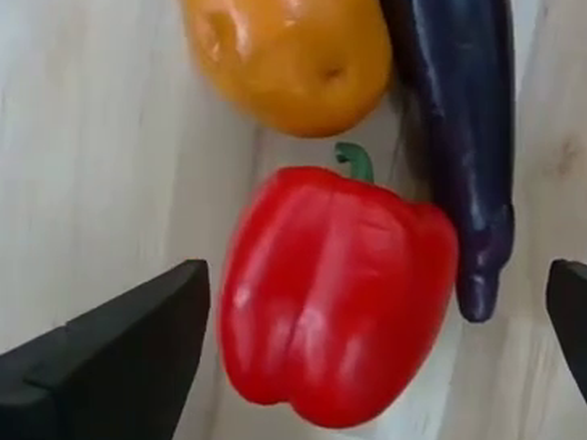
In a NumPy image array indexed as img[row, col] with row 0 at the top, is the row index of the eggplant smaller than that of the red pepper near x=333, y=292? Yes.
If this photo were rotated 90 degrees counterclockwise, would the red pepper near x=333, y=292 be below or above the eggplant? Below.
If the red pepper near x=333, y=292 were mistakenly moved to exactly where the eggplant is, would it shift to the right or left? Right.
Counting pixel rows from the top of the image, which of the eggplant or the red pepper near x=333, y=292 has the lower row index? The eggplant.
